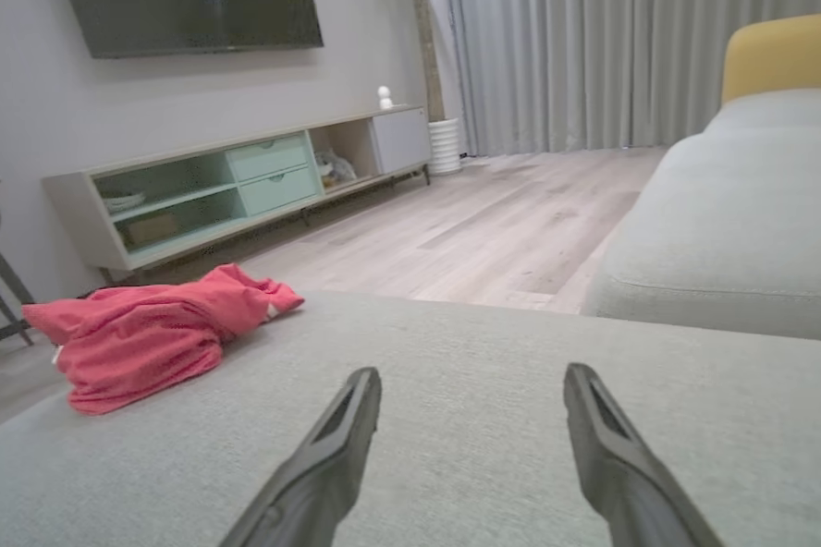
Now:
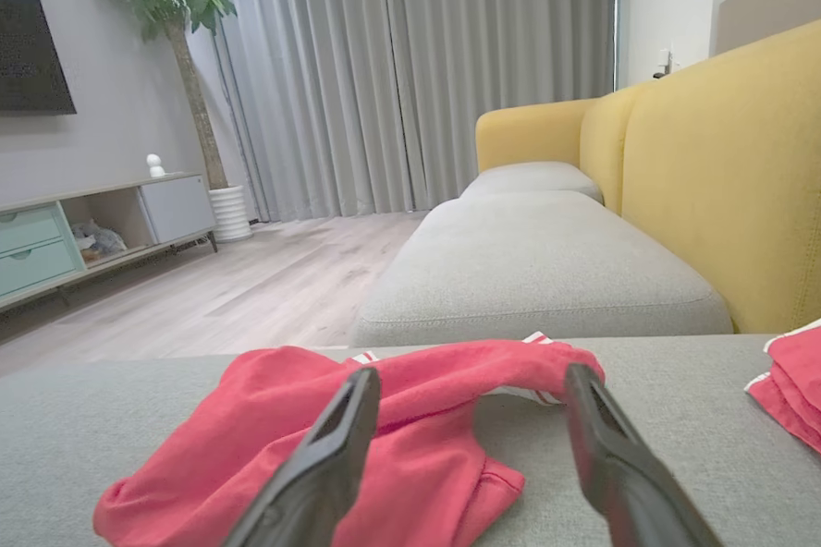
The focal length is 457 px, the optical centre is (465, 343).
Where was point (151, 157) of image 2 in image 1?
[382, 89]
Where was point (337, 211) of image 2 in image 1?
[546, 146]
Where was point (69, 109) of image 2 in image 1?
[318, 42]
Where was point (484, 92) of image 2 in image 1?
[741, 4]
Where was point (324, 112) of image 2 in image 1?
[546, 36]
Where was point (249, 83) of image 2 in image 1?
[474, 9]
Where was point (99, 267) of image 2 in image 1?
[334, 193]
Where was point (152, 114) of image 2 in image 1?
[385, 45]
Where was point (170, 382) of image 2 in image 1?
[421, 335]
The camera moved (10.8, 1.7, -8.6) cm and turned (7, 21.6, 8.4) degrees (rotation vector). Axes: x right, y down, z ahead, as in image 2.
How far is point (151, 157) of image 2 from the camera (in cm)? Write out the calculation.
Same point in image 1: (382, 89)
Lens distortion: small
Corrected for the turn = (382, 89) rotated by (-7, -21.6, -8.4) degrees = (154, 152)
Parallax in y = 152 - 157 = -5 px, too small to triangulate
Depth ≈ 266.7 cm
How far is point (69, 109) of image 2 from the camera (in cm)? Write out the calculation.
Same point in image 1: (318, 42)
Lens distortion: too large to triangulate
Depth ≈ 223.6 cm
